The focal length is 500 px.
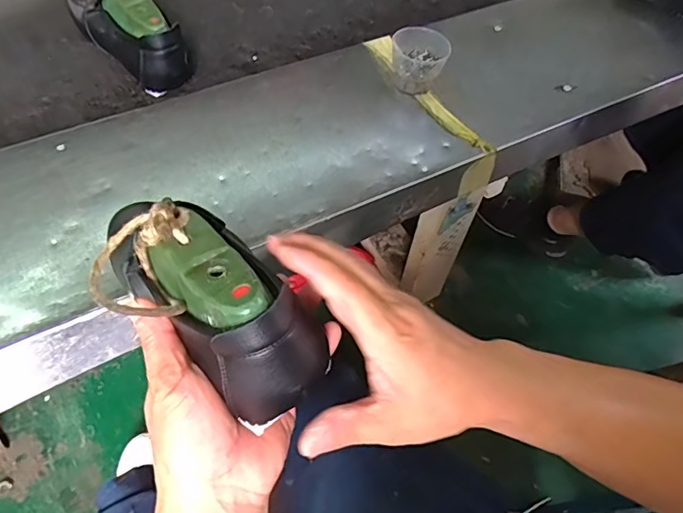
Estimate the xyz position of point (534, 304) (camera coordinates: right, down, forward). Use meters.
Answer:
(0.474, 0.117, 1.215)

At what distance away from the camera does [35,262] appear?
42.2 centimetres

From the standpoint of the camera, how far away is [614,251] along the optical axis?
102.8cm

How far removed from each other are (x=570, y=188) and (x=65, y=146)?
1188 mm

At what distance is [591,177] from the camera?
4.318 ft

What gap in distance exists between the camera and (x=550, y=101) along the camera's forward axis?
0.584 metres

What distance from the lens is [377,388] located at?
283 mm

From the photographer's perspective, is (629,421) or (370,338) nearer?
(370,338)

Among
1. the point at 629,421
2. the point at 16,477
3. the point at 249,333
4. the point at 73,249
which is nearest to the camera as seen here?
the point at 249,333

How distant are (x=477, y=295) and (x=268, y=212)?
35.78 inches

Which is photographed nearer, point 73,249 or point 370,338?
point 370,338

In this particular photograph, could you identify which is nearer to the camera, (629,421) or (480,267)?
(629,421)

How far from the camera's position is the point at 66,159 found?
0.486 meters

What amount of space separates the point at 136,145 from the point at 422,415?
1.292ft

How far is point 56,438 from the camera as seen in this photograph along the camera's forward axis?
3.303 ft

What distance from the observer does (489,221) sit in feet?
4.334

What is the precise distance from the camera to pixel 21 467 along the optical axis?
96.9cm

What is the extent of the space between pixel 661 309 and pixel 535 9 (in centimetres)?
93.7

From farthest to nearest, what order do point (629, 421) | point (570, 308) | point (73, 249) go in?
1. point (570, 308)
2. point (73, 249)
3. point (629, 421)

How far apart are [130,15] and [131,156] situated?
0.189 meters

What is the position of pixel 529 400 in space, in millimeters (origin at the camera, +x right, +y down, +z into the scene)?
(113, 87, 299)

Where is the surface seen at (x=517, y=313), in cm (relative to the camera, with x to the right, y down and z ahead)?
(42.5, 13.7, 119.7)

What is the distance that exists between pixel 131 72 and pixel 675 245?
922 millimetres
